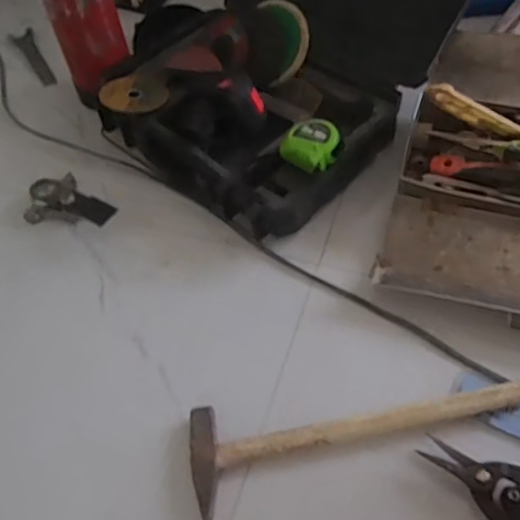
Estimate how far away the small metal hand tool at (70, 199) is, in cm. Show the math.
Edge pixels: (26, 209), (116, 213)
Actual size across the view ≈ 11.4 cm
Size in pixels = √((116 - 26)² + (213 - 209)²) = 90 px
Focal length ≈ 620 px
Depth = focal length · actual size / size in pixels = 620 · 11.4 / 90 = 78.5 cm
